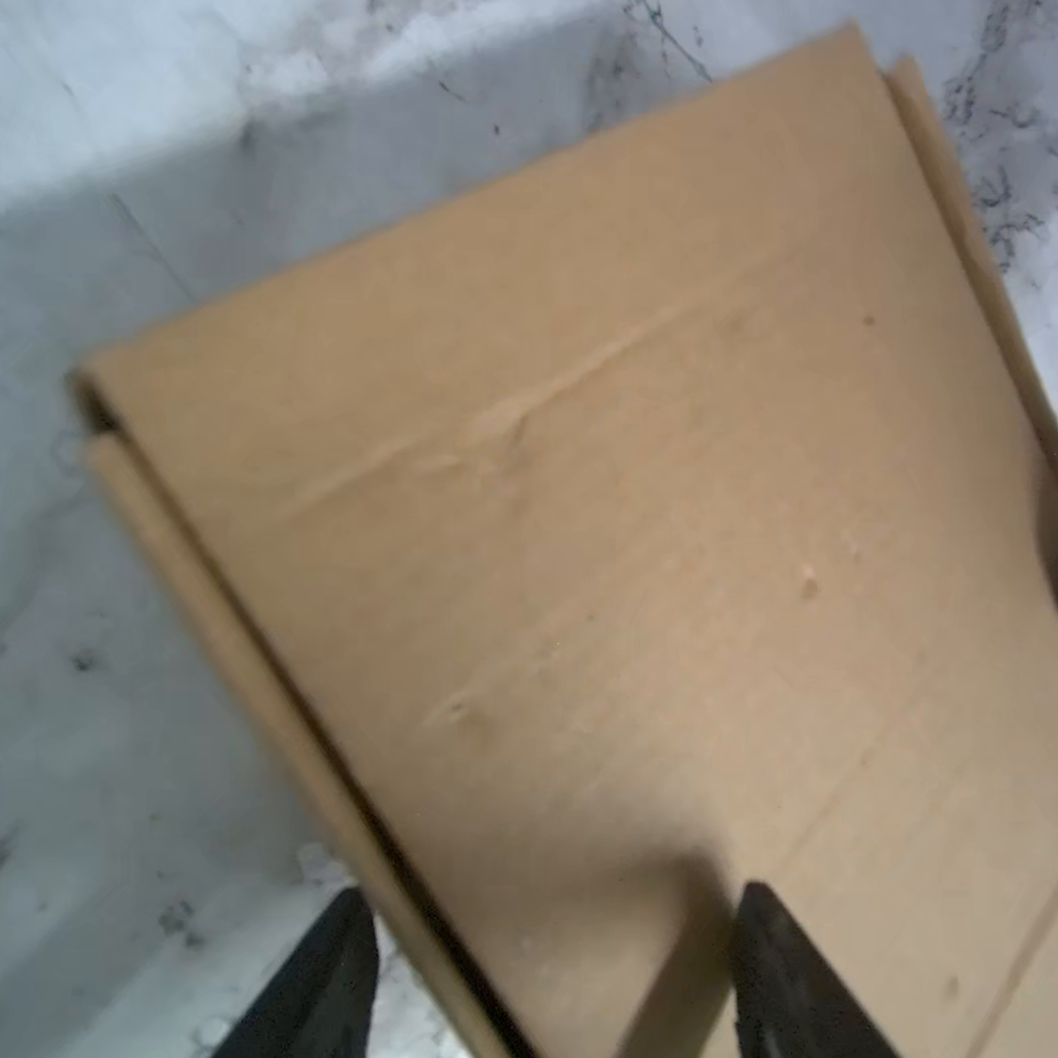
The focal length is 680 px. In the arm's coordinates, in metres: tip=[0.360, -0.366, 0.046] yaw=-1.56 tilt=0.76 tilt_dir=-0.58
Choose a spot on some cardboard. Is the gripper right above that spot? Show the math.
Cardboard: at (596, 500)
Where the gripper would land: (542, 917)
Offset right in the picture ≈ 0.000 m
Offset up in the picture ≈ 0.053 m
Picture right, in the arm's axes = (cos(yaw), sin(yaw)) = (cos(-1.56), sin(-1.56)) = (0.011, -1.000)
Picture up, in the arm's axes = (-sin(yaw), cos(yaw)) = (1.000, 0.011)
Move = offset right × picture right + offset up × picture up = 0.000 × (0.011, -1.000) + 0.053 × (1.000, 0.011) = (0.053, 0.001) m
Target = tip + move = (0.360, -0.366) + (0.053, 0.001) = (0.413, -0.365) m
Distance to move = √(0.053² + 0.001²) = 0.053 m
Lined up (within 0.02 m)? 0.053 ≥ 0.02, so no
